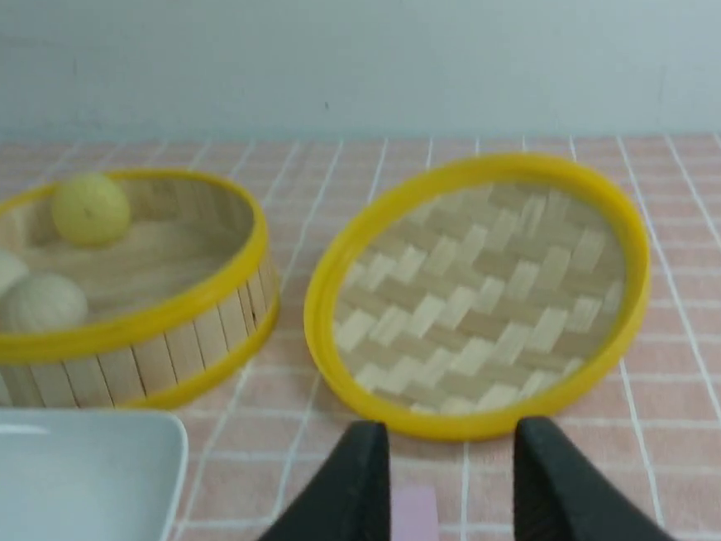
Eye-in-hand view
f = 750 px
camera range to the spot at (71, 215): 22.8 inches
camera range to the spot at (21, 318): 18.4 inches
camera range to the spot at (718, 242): 22.3 inches
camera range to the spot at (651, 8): 27.3 inches
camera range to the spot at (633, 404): 16.8 inches
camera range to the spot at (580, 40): 28.4 inches
